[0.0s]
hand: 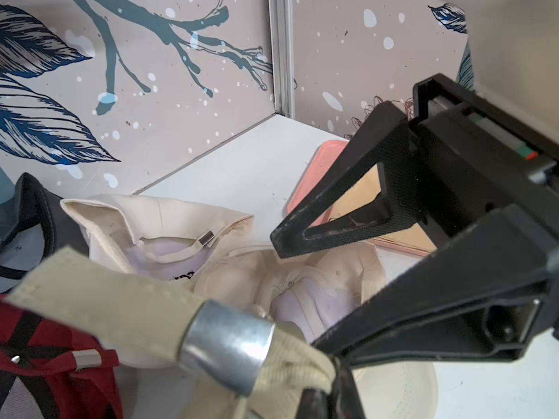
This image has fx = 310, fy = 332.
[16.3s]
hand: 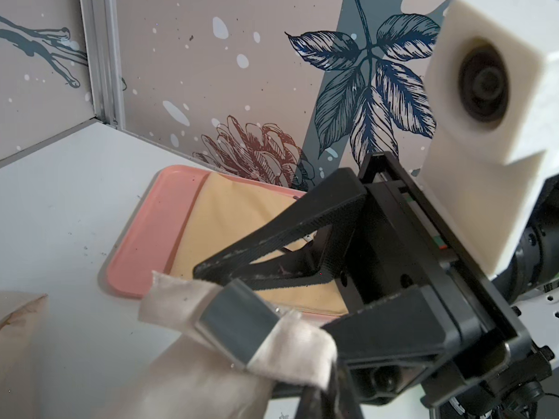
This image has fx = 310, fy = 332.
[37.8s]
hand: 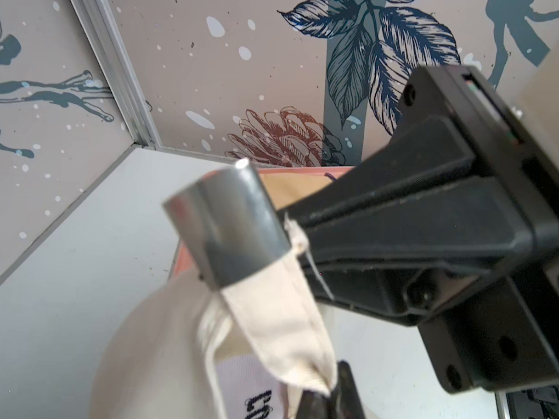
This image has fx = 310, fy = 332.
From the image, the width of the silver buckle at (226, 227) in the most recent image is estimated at 22 millimetres.
